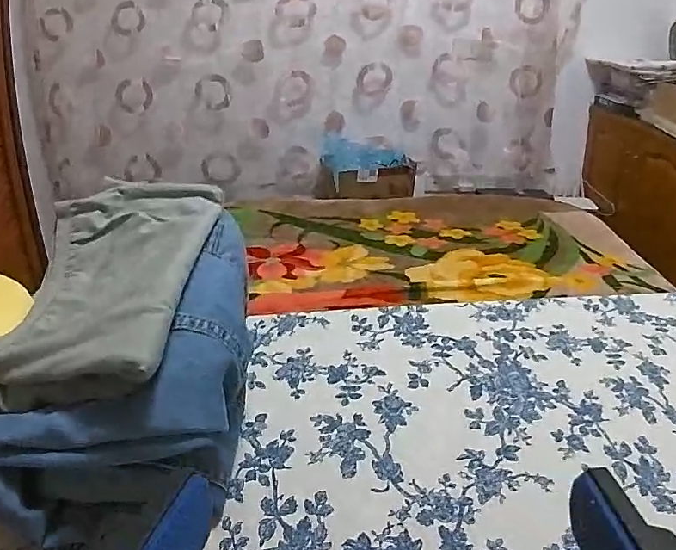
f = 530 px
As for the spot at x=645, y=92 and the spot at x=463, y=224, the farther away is the spot at x=645, y=92.
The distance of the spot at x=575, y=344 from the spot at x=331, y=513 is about 0.27 metres.
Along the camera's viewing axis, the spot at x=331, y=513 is 0.28 metres out.
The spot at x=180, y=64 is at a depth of 1.95 metres.
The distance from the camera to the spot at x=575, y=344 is 0.42 metres.
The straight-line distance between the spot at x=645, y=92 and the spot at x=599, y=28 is 0.41 metres.
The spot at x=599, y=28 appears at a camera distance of 1.98 metres.
